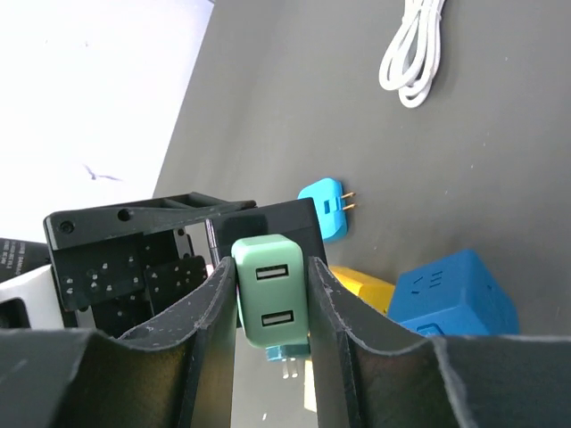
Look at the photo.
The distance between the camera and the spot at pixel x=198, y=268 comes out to 0.27 meters.
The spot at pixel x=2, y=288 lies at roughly 0.20 meters from the camera.
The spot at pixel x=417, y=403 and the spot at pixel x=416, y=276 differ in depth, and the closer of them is the spot at pixel x=417, y=403.
